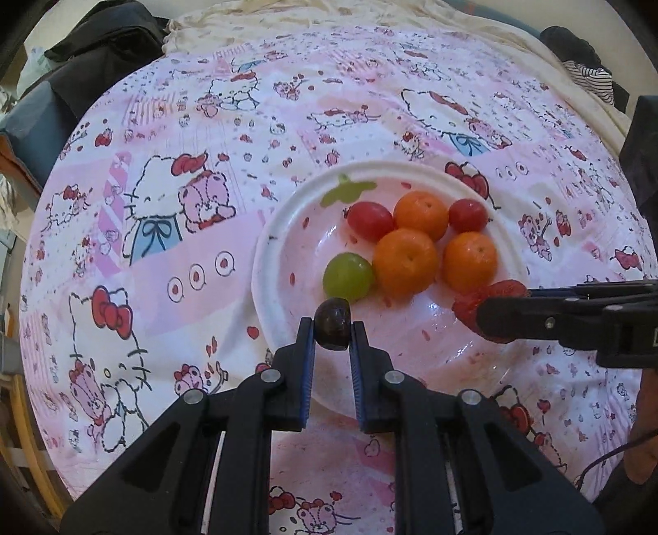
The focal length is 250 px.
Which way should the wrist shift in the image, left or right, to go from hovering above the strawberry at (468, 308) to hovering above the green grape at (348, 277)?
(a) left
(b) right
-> (a) left
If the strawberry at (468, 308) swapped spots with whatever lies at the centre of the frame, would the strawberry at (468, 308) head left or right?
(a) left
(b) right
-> (a) left
